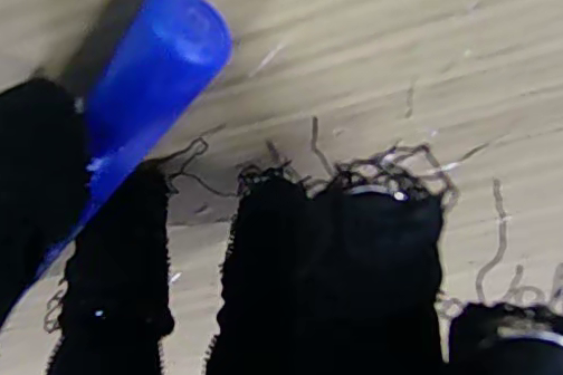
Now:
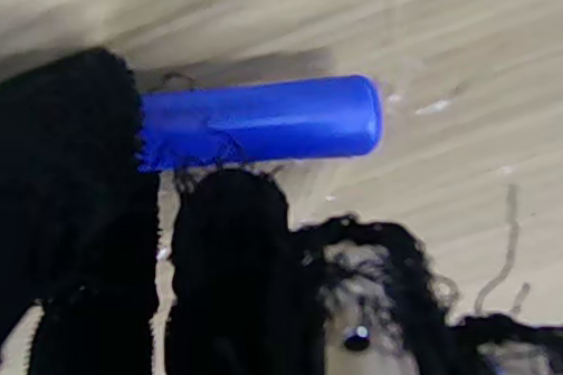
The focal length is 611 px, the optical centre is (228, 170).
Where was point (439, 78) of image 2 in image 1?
[451, 145]
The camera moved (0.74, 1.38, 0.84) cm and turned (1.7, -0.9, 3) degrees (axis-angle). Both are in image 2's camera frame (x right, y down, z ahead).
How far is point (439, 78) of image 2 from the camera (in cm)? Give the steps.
In image 1: (451, 145)
Lens distortion: small
Without the rotation = (451, 145) rotated by (-1.7, 0.9, -3) degrees = (461, 151)
Disparity in y = 151 - 78 = 73 px
Pixels from centre = 151 - 170 = -19 px
Depth = (focal length × move down - pixels from centre × move ahead) / disparity = (611 × 1.38 - (-19) × 0.84) / 73 = (843.18 - (-15.96)) / 73 = 859.14 / 73 = 11.8 cm
